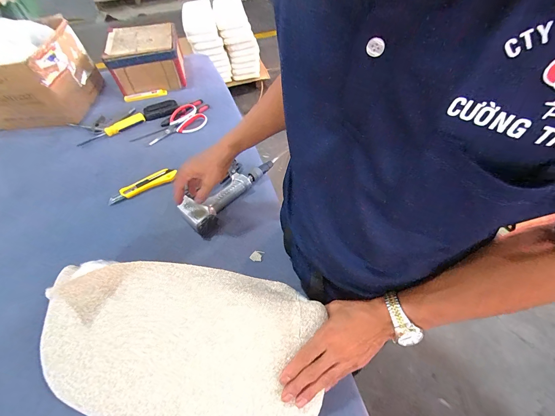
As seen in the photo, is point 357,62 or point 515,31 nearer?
point 515,31

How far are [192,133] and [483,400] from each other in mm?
1390

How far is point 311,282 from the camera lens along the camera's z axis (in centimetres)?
45.6

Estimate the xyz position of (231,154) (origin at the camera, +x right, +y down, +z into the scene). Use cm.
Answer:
(-8.3, -9.8, 49.3)

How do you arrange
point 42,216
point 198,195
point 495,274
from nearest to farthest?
point 495,274 → point 198,195 → point 42,216

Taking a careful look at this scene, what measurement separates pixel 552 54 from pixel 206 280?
38.8 centimetres

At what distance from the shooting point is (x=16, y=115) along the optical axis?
77.5 cm

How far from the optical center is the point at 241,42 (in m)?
1.87

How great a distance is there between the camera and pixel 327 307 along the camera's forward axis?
408 millimetres

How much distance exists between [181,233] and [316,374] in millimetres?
395

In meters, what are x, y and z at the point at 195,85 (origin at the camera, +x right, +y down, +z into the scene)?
(-0.271, -0.403, 0.894)

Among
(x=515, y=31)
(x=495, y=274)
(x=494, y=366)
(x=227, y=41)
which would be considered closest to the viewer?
(x=515, y=31)

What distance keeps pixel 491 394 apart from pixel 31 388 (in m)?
1.39

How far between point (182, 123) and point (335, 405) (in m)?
0.77

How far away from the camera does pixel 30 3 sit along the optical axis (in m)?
1.73

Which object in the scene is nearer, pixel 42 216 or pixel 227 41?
pixel 42 216

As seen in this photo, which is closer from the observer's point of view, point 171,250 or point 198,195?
point 198,195

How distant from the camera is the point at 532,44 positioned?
0.14 meters

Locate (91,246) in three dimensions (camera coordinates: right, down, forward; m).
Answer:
(-0.413, 0.086, 0.602)

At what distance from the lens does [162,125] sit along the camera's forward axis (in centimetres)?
79.9

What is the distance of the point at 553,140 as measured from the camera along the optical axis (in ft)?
0.51

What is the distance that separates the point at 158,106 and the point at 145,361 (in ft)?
2.42

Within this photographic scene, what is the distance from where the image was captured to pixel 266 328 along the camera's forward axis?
376 mm
